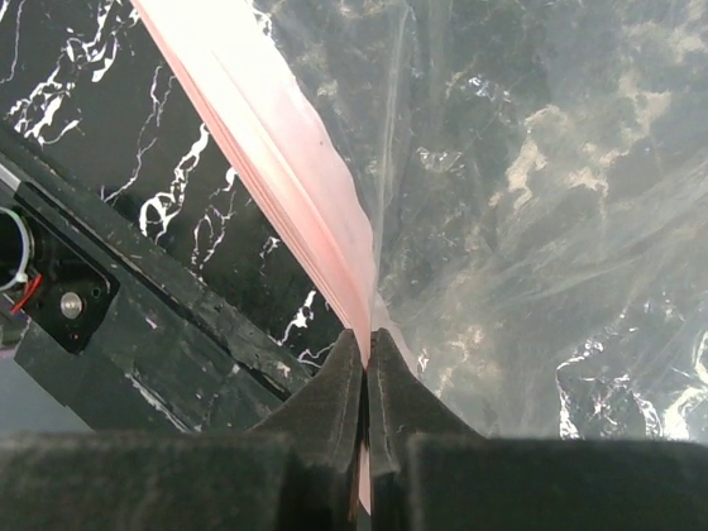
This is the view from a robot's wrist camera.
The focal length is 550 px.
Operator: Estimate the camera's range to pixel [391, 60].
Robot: 33.2cm.
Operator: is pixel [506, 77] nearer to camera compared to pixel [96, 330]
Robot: Yes.
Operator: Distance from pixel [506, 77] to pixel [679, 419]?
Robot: 20.9cm.
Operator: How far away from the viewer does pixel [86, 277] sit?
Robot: 41.5cm.
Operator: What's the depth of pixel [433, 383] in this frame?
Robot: 32.9cm.
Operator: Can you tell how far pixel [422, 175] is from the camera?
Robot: 32.8cm.
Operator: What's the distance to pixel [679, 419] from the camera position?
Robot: 28.3cm.
